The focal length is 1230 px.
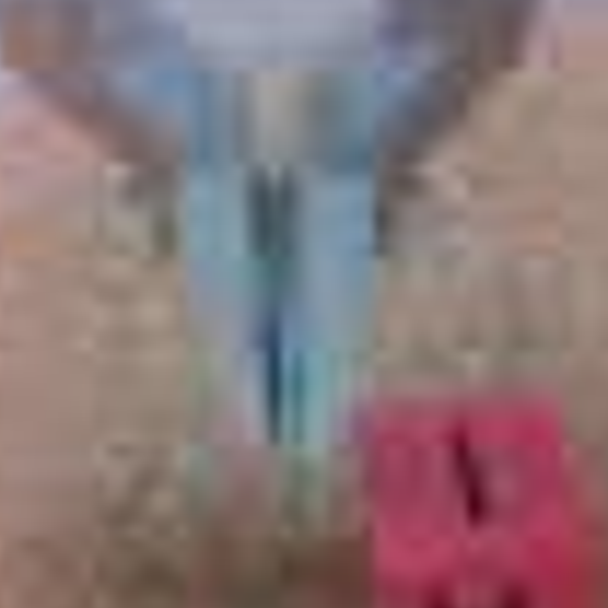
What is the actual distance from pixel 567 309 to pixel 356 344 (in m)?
0.047

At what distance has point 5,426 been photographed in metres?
0.256

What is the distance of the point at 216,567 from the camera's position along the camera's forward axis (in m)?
0.230

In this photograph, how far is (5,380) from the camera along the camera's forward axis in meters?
0.265

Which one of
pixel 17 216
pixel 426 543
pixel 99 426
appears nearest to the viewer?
pixel 426 543

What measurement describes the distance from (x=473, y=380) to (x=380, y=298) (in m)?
0.032

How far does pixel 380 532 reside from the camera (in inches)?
7.51

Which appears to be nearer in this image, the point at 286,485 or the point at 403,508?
the point at 403,508

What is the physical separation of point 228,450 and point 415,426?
2.23 inches

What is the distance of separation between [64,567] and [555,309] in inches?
4.65

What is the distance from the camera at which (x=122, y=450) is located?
25.0 centimetres

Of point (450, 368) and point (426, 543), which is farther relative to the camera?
point (450, 368)

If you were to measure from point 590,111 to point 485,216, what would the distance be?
0.048 meters

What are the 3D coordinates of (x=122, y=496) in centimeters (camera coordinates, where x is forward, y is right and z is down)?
(24.2, -3.6, 3.8)

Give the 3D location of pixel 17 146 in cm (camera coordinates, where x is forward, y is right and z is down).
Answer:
(32.0, -7.3, -4.0)

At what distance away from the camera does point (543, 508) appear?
192 mm

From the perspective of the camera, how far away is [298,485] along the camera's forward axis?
242 mm

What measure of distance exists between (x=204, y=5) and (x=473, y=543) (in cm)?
20.1

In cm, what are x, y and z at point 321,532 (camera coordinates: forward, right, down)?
(23.4, 0.3, 4.4)

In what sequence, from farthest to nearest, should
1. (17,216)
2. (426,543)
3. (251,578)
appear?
(17,216) → (251,578) → (426,543)

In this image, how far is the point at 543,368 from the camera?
259 millimetres

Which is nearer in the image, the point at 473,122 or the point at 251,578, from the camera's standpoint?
the point at 251,578

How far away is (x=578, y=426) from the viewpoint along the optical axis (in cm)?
24.7
